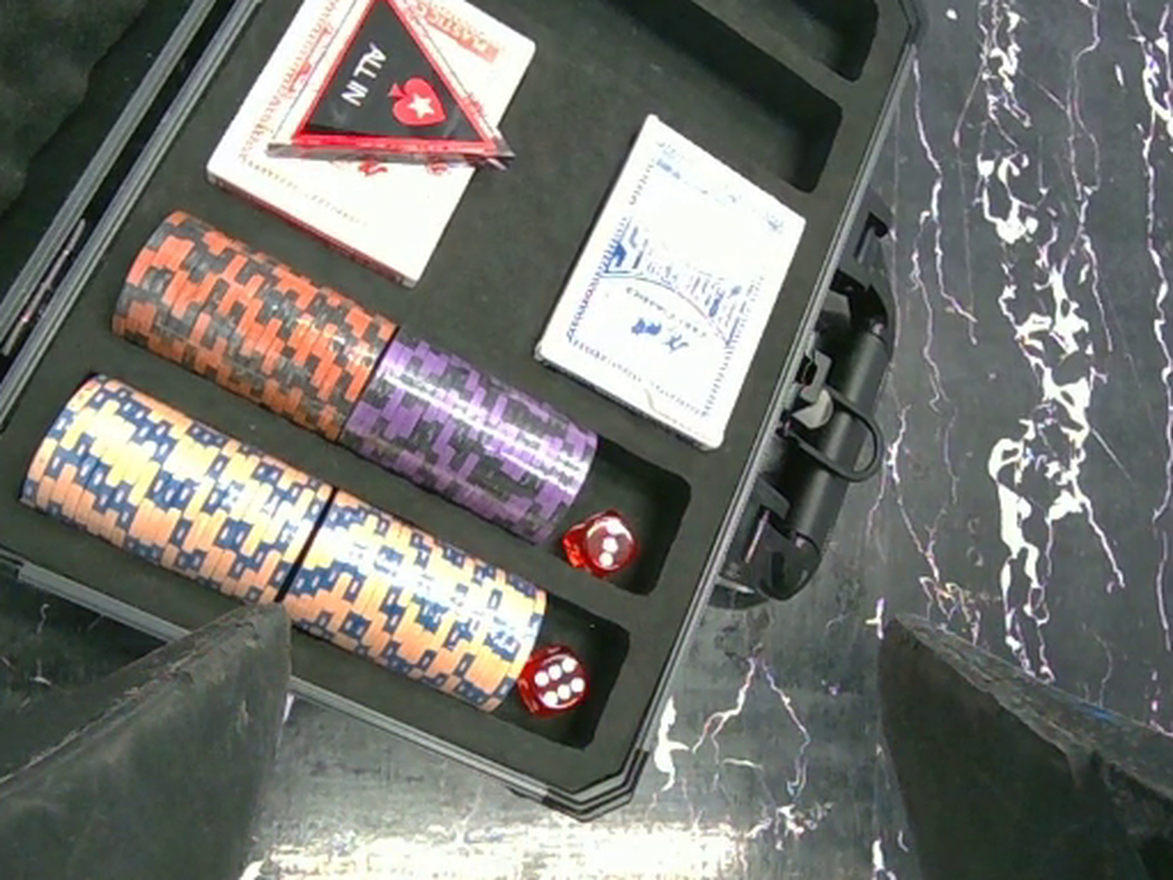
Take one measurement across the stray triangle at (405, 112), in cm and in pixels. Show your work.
Real span ~ 5.4 cm
Endpoints: (325, 62), (488, 164)
Span in the image = sqrt((488 - 325)**2 + (164 - 62)**2) = 192 px
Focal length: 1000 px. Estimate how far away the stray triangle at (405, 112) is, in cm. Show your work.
Distance from the camera = focal length * real span / span in the image = 1000 * 5.4 / 192 = 28.1 cm
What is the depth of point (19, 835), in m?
0.08
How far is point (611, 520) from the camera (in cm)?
31.7
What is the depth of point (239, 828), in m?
0.13
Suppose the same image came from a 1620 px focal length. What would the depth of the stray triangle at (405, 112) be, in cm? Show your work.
Distance from the camera = focal length * real span / span in the image = 1620 * 5.4 / 192 = 45.6 cm
